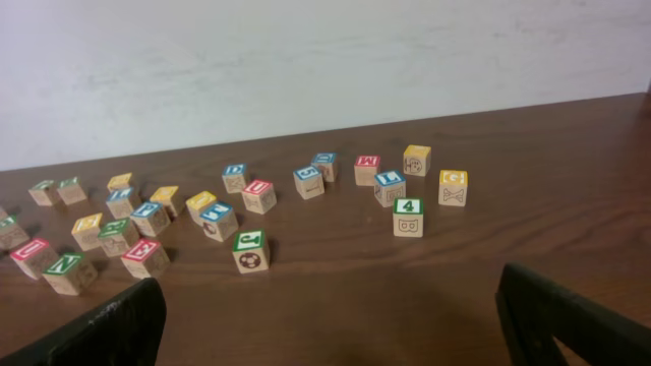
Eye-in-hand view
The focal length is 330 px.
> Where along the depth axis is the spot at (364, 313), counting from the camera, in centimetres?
27.9
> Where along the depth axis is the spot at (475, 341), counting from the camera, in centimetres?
24.5
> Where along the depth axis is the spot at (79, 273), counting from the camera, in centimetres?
34.0
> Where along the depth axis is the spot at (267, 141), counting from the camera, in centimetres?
61.4
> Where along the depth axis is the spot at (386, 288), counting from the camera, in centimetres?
29.8
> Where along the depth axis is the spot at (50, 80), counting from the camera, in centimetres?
57.5
